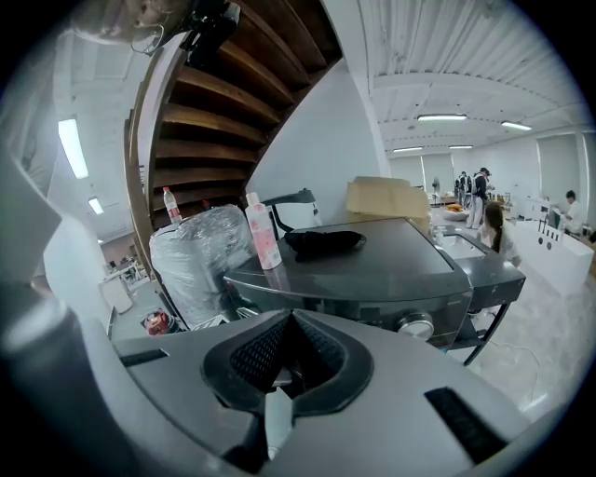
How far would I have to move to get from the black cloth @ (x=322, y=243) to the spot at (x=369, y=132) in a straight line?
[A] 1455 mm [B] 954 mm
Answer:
A
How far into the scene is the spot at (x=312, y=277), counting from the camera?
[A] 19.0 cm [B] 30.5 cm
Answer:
B
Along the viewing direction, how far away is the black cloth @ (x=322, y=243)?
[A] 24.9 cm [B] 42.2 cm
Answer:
B
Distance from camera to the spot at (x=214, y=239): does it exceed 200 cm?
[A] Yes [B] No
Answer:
B
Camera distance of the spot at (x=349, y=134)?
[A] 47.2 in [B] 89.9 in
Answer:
A
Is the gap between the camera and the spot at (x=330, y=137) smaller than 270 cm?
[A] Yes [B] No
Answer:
A
